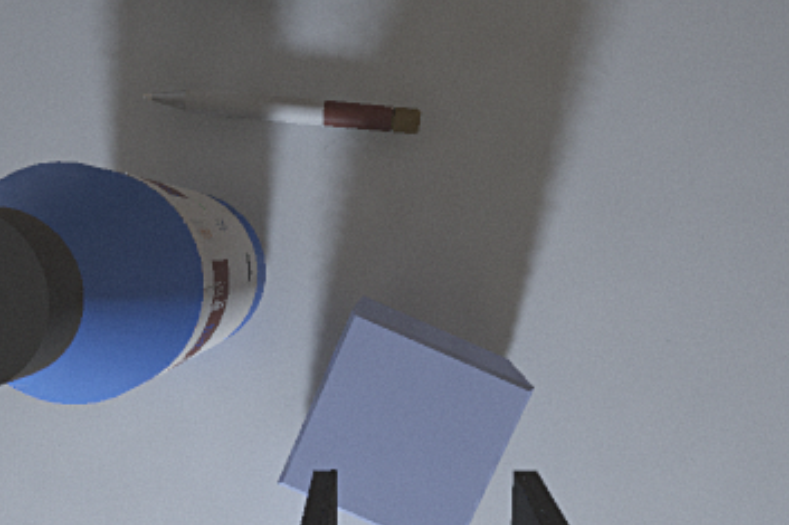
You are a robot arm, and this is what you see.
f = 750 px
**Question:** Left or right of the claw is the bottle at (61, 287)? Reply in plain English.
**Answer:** Hmm, left.

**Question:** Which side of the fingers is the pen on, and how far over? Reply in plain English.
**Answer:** My estimate is 3.7 centimetres left.

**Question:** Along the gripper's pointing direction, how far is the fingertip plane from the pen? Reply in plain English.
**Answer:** The pen is 8.3 centimetres ahead.

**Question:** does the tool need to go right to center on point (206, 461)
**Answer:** nope

